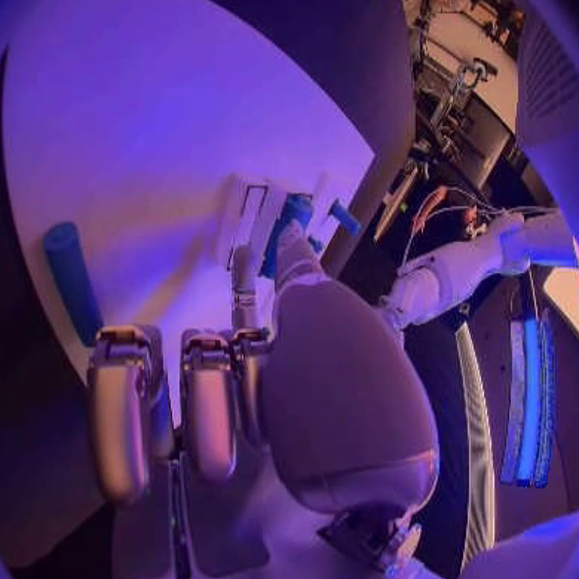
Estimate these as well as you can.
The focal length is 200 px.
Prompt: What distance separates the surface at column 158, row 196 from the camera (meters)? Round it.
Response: 0.08m.

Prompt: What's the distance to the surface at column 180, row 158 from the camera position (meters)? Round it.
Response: 0.08m.

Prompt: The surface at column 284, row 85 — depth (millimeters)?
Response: 99mm.

